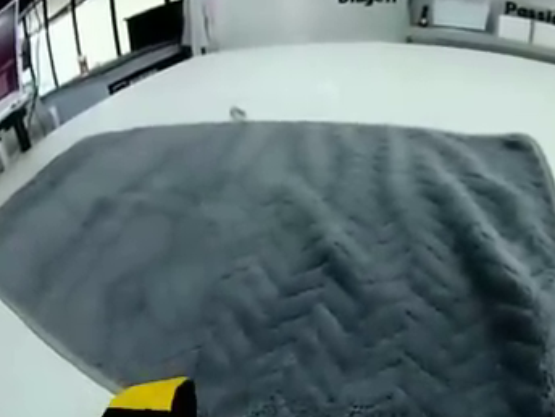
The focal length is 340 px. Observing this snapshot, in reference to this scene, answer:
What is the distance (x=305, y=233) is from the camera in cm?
21.9

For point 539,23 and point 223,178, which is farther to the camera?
point 539,23

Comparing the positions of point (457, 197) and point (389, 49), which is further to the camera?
point (389, 49)

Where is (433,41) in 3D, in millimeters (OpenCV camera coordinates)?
(1067, -1283, 2134)

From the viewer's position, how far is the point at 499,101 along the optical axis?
41.4cm

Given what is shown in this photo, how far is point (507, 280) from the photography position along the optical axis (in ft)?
0.488

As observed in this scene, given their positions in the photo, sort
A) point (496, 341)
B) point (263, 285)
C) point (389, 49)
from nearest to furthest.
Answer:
point (496, 341)
point (263, 285)
point (389, 49)

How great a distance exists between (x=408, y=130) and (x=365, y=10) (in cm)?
251.6

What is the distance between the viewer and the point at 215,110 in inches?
20.12

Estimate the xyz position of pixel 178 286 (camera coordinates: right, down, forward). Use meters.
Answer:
(-0.063, 0.046, 0.202)

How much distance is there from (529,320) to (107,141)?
1.869 ft

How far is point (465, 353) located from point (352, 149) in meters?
0.218

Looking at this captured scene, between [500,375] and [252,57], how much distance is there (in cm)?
99.5

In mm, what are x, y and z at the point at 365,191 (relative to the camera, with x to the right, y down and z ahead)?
(65, -13, 247)

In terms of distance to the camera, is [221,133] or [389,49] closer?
[221,133]

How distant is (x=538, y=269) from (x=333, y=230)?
0.429 feet

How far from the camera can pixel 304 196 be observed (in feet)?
0.839

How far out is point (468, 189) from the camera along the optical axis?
227 millimetres

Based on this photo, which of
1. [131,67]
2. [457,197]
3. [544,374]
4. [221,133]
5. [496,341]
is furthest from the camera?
[131,67]

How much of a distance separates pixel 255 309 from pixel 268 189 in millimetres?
118

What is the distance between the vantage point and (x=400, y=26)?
7.419 feet

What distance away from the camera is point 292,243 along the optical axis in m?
0.214

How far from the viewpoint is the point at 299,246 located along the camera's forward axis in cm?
21.1
